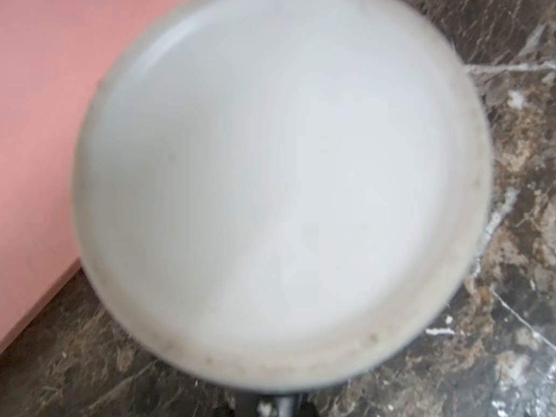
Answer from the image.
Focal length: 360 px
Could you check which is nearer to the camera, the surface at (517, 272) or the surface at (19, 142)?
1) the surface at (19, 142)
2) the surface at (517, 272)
2) the surface at (517, 272)
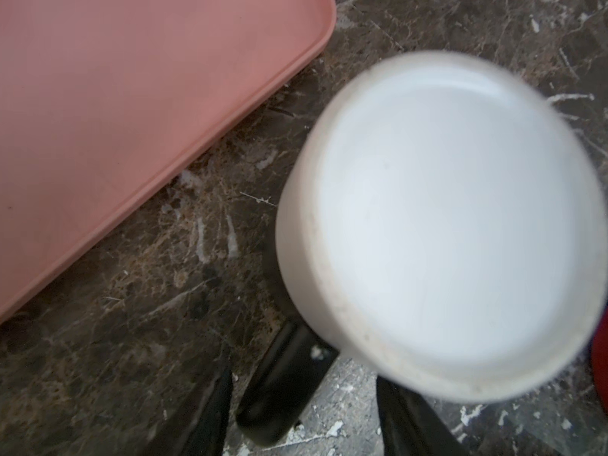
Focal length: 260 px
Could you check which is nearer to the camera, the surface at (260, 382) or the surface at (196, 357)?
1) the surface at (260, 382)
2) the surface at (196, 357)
1) the surface at (260, 382)
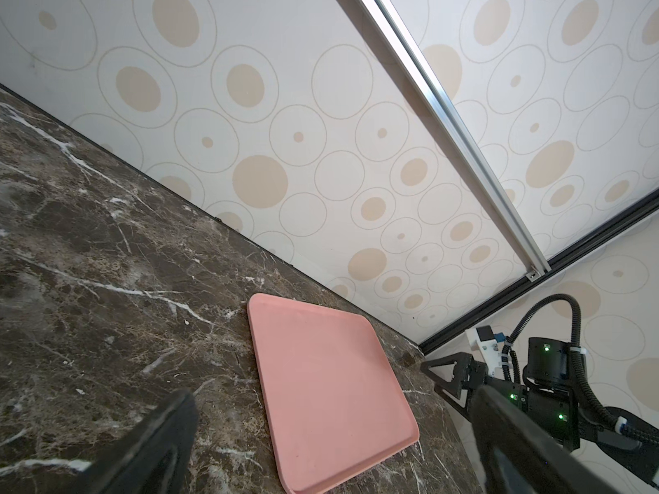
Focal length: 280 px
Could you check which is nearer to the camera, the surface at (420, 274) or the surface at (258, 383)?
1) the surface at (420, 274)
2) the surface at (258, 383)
2) the surface at (258, 383)
